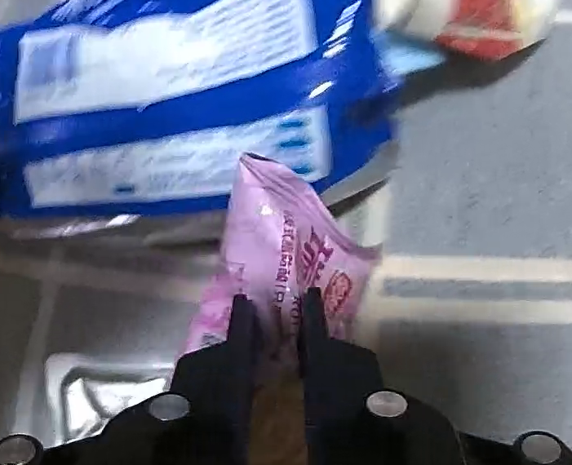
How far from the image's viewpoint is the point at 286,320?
12.1 cm

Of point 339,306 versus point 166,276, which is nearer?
point 339,306

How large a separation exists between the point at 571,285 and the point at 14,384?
0.22 meters

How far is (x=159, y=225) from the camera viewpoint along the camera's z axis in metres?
0.16

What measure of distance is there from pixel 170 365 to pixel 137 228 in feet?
0.17

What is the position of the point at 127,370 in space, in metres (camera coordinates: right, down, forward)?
(-0.059, 0.053, 0.177)

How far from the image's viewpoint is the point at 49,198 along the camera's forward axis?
171mm

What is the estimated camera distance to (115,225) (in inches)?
6.40

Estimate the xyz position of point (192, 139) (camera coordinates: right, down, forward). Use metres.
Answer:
(-0.029, -0.029, 0.153)

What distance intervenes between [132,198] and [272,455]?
0.09 meters

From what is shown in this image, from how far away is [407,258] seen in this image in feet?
0.57

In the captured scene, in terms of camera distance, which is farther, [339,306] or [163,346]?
[163,346]

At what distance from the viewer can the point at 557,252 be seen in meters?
0.16

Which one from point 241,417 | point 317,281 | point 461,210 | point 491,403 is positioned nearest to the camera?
point 241,417

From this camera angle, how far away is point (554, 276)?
15.9 centimetres

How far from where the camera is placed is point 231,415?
8.0 cm

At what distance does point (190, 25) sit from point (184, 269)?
91 millimetres

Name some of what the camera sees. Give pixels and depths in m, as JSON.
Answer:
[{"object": "pink wrapper", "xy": [289, 251], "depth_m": 0.125}]
